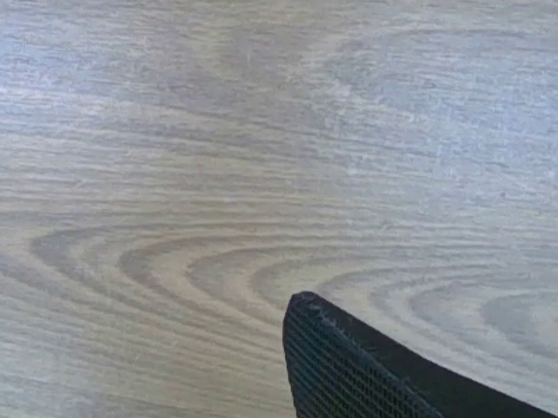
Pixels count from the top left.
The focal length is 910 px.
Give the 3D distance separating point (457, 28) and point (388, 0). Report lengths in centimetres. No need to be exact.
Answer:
About 2 cm
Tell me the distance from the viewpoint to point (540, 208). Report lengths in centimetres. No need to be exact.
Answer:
About 29 cm
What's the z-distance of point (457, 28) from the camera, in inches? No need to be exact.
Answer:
About 11 in
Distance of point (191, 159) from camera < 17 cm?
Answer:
No
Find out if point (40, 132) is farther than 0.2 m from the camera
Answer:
Yes
